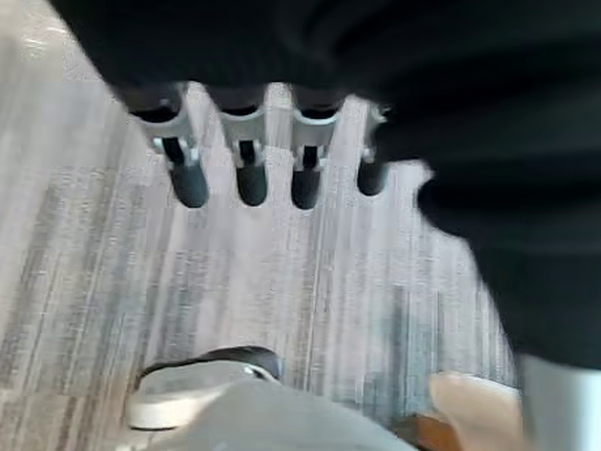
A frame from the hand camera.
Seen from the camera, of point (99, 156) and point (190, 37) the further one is point (99, 156).
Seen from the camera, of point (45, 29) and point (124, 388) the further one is point (45, 29).
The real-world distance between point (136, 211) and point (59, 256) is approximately 12 cm.
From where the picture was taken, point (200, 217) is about 60 cm away.
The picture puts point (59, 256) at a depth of 54 cm.
